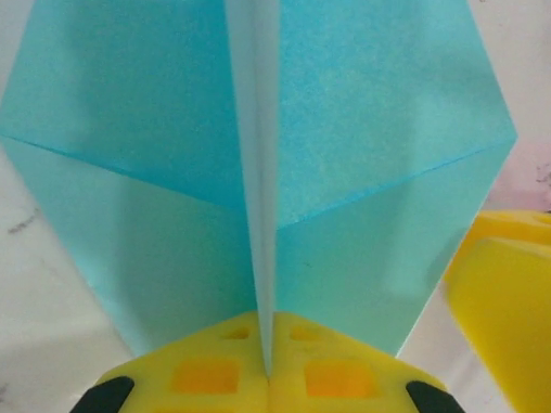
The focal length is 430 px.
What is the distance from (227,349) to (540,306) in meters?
0.05

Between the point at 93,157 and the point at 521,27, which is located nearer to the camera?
the point at 93,157

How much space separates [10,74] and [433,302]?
0.14 metres

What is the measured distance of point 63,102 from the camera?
0.247ft

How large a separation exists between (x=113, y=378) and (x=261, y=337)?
26 millimetres

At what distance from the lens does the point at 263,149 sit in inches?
3.93

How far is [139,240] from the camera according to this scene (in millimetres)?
87

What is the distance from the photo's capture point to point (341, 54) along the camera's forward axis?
0.11 m

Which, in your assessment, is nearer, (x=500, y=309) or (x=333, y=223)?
(x=500, y=309)

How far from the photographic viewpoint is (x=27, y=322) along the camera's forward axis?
8.0cm

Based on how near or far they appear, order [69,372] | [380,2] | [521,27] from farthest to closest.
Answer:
1. [521,27]
2. [380,2]
3. [69,372]

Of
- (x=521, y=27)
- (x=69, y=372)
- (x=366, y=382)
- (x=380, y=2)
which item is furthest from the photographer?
(x=521, y=27)

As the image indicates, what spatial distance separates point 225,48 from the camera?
0.09 m

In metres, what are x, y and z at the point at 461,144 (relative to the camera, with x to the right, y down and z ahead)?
(0.059, -0.020, 0.135)

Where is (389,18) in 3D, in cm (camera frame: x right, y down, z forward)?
(3.0, -5.0, 11.2)

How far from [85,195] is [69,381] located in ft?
0.13

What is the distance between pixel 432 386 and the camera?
0.06 metres

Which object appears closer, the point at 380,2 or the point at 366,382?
the point at 366,382

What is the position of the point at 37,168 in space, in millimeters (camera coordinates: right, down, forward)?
(-43, -7, 76)

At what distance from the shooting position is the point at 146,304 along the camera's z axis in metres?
0.09

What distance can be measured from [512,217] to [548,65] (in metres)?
0.08

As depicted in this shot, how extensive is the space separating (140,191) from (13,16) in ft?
0.12

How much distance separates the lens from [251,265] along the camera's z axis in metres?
0.10
